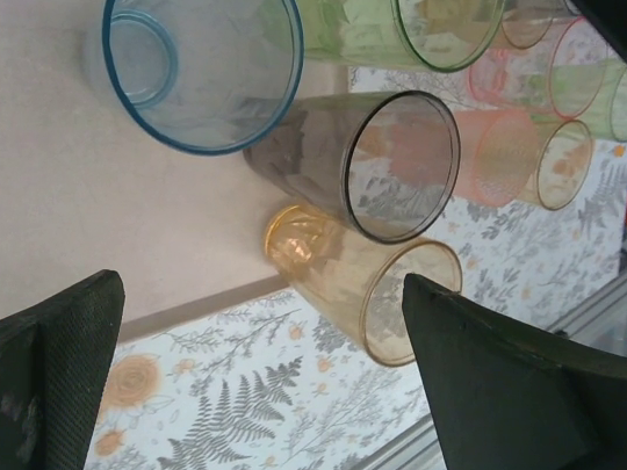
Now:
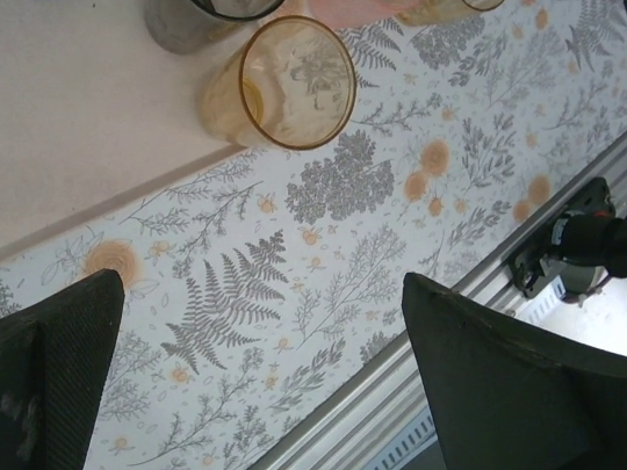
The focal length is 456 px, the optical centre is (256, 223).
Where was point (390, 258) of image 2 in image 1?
[384, 388]
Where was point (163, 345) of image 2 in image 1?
[159, 459]
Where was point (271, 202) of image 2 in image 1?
[301, 330]
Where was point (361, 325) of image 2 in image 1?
[341, 446]
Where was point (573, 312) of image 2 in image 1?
hidden
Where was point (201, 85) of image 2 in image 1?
[274, 210]
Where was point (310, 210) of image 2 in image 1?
[332, 340]
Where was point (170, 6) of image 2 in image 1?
[309, 190]
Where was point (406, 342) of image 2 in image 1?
[372, 462]
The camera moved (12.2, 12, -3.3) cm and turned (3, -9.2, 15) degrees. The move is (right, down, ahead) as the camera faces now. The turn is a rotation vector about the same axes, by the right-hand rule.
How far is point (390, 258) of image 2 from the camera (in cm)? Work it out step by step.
In image 1: (384, 388)
Lens distortion: small
Without the rotation = (384, 388) rotated by (-3, 9.2, -15) degrees = (517, 375)
Parallax in x = 517 - 390 = 127 px
Pixels from centre = 517 - 256 = 261 px
Depth = (focal length · move right - pixels from centre · move ahead) / parallax = (456 · 12.2 - 261 · (-3.3)) / 127 = (5563.2 - (-861.3)) / 127 = 6424.5 / 127 = 50.6 cm
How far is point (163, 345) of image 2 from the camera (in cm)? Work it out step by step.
In image 1: (159, 459)
Lens distortion: small
Without the rotation = (159, 459) rotated by (-3, 9.2, -15) degrees = (299, 495)
Parallax in y = 495 - 345 = 150 px
Pixels from centre = 495 - 223 = 272 px
Depth = (focal length · move down - pixels from centre · move ahead) / parallax = (456 · 12 - 272 · (-3.3)) / 150 = (5472 - (-897.6)) / 150 = 6369.6 / 150 = 42.5 cm
